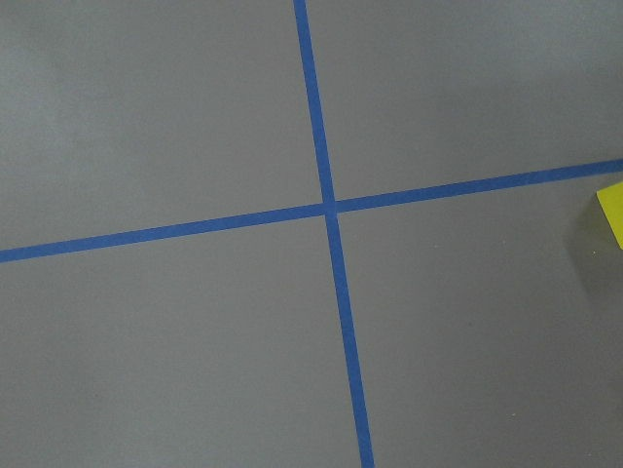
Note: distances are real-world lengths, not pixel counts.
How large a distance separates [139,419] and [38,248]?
0.541 feet

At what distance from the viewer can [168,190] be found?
0.376 meters

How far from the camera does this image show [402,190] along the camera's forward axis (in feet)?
1.208

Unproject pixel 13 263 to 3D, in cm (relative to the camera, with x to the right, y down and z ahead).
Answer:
(-25.0, 2.3, 37.7)

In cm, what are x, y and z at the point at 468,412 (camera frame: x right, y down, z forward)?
(12.2, 13.8, 35.2)

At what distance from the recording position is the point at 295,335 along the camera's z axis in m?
0.362

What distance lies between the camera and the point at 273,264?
1.206ft

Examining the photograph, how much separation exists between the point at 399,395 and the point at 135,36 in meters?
0.371

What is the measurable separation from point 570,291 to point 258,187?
26.3 centimetres

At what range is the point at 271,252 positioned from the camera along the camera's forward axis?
369mm

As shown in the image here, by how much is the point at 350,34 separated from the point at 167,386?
32.7 cm

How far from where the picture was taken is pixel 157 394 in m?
0.363

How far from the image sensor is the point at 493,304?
35.8 cm

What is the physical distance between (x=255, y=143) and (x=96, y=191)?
0.139 m

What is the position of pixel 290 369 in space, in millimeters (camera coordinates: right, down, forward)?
(-17, 106, 360)

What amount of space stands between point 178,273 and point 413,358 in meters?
0.201

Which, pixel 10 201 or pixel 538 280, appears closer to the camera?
pixel 538 280

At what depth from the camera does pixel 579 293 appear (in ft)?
1.166

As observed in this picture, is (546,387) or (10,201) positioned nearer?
(546,387)

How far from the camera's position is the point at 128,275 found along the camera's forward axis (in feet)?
1.220
